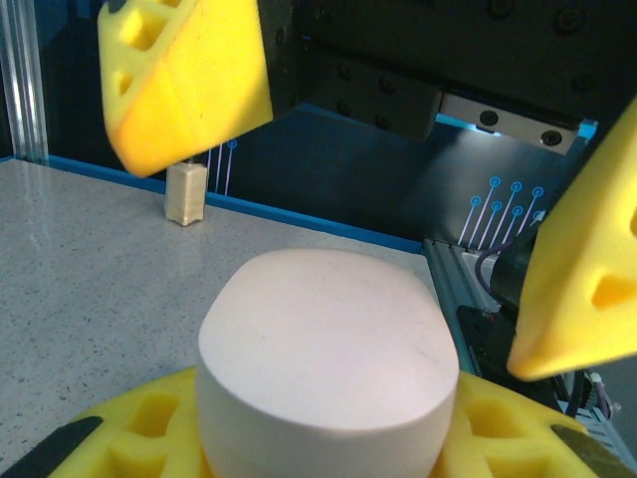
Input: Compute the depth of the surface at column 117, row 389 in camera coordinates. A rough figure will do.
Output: 29cm
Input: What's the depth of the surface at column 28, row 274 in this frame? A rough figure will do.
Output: 39cm
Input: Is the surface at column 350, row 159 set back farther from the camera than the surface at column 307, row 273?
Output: yes
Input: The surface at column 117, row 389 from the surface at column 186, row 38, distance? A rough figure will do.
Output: 29cm
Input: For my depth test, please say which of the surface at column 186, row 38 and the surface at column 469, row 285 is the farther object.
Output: the surface at column 469, row 285
